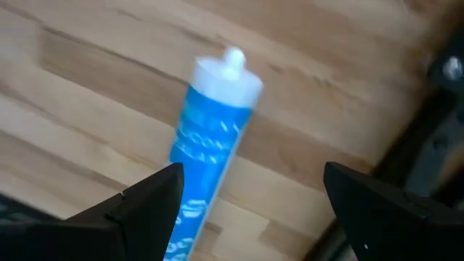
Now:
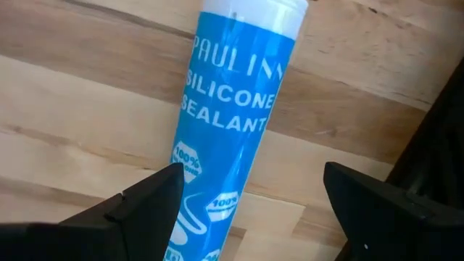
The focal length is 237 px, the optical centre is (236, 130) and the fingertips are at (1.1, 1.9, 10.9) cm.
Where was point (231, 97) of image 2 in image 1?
[200, 141]
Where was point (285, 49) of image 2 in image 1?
[242, 115]
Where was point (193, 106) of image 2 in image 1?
[178, 141]
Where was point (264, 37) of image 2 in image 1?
[225, 109]
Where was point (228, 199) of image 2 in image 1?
[197, 204]
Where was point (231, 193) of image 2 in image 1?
[200, 201]
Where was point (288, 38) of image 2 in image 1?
[243, 108]
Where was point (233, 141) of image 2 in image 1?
[202, 168]
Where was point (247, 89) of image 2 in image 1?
[211, 138]
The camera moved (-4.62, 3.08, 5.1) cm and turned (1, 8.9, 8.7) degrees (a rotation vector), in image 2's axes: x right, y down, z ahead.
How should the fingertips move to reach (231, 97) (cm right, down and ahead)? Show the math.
Same point in image 1: (200, 141)
Lens distortion: small
Without the rotation = (200, 141) rotated by (-1, -8.9, -8.7) degrees = (164, 154)
Parallax in x = 164 - 231 = -67 px
Pixels from centre = 164 - 236 = -72 px
Depth = (focal length * move right - pixels from centre * move ahead) / parallax = (237 * (-4.62) - (-72) * 5.1) / (-67) = (-1094.94 - (-367.2)) / (-67) = -727.74 / (-67) = 10.9 cm
Right of the camera = (x - centre x) * depth / focal length = (231 - 236) * 10.9 / 237 = -0.2 cm
Down from the camera = (y - centre y) * depth / focal length = (97 - 130) * 10.9 / 237 = -1.5 cm
From the fingertips = (right, down, depth) - fingertips = (-0.2, -1.5, 10.9) - (1.1, 1.9, 10.9) = (-1.3, -3.4, 0.0) cm
Between the fingers? no
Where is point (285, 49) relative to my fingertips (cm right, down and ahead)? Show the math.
Same point in image 1: (242, 115)
Lens distortion: small
Without the rotation = (242, 115) rotated by (-1, -8.9, -8.7) degrees = (203, 121)
Parallax in x = 203 - 285 = -82 px
Pixels from centre = 203 - 236 = -33 px
Depth = (focal length * move right - pixels from centre * move ahead) / parallax = (237 * (-4.62) - (-33) * 5.1) / (-82) = (-1094.94 - (-168.3)) / (-82) = -926.64 / (-82) = 11.3 cm
Right of the camera = (x - centre x) * depth / focal length = (285 - 236) * 11.3 / 237 = 2.3 cm
Down from the camera = (y - centre y) * depth / focal length = (49 - 130) * 11.3 / 237 = -3.9 cm
From the fingertips = (right, down, depth) - fingertips = (2.3, -3.9, 11.3) - (1.1, 1.9, 10.9) = (1.2, -5.8, 0.4) cm
Between the fingers? no
